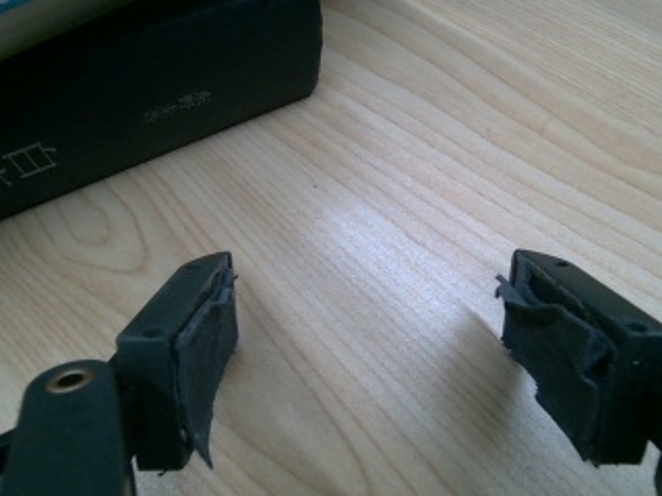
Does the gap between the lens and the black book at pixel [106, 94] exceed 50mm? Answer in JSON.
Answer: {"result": true}
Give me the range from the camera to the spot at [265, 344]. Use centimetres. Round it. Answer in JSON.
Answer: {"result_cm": 11}
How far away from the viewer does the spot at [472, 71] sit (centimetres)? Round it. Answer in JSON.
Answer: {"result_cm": 15}
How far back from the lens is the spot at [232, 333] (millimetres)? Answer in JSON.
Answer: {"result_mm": 99}
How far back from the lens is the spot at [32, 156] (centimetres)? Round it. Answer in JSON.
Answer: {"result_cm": 11}
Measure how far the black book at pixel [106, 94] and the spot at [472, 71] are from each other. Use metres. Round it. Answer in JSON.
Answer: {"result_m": 0.12}
